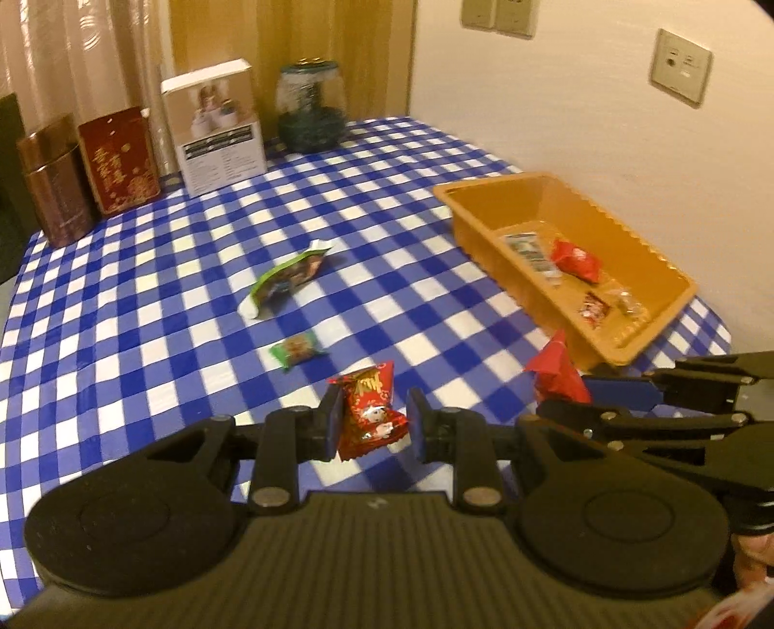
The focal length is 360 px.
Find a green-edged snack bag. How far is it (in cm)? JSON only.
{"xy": [299, 269], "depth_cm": 34.6}
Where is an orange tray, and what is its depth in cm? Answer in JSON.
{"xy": [490, 208], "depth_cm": 42.0}
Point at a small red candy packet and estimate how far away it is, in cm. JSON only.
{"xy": [568, 256], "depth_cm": 36.9}
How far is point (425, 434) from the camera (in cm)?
9.8
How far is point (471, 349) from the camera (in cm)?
30.8
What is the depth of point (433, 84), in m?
0.669
